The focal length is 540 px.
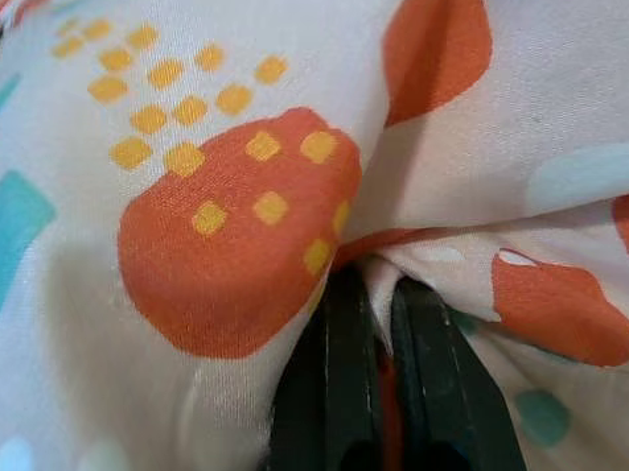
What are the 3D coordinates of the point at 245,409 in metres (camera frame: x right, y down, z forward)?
(-0.009, 0.023, 0.073)

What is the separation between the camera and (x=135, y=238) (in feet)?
0.231

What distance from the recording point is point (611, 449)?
0.096 meters

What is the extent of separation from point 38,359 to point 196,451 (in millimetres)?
24

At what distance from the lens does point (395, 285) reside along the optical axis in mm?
93

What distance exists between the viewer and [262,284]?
0.065m

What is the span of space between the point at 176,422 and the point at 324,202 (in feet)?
0.110

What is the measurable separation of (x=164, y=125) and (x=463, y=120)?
1.81 inches

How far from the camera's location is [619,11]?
0.253ft

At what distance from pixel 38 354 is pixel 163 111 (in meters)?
0.037

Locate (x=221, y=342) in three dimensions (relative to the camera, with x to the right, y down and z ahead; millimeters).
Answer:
(-12, 13, 68)

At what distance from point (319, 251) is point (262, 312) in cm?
1.1

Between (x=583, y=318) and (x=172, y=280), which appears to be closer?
(x=172, y=280)

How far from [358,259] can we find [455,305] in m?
0.018

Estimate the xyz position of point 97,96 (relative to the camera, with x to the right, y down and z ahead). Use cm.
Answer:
(-3.2, -2.1, 7.9)

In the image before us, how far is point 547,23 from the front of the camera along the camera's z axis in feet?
0.252

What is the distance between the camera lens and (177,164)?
2.93 inches

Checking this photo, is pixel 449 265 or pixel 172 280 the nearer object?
pixel 172 280

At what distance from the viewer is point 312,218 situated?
6.8cm

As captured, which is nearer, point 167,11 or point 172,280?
point 172,280

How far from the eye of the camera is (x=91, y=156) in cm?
7.3
